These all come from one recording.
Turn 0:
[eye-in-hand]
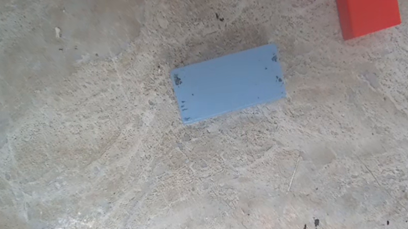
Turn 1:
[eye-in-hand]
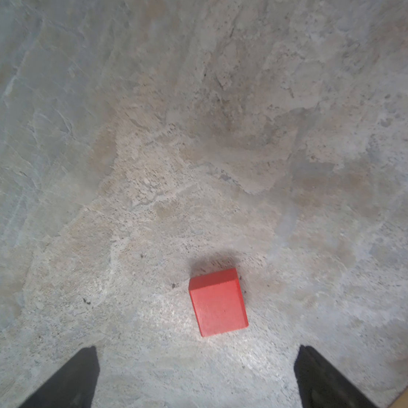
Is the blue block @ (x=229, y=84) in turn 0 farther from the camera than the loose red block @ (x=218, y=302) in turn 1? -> Yep
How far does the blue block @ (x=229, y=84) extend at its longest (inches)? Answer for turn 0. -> Approx. 2.4in
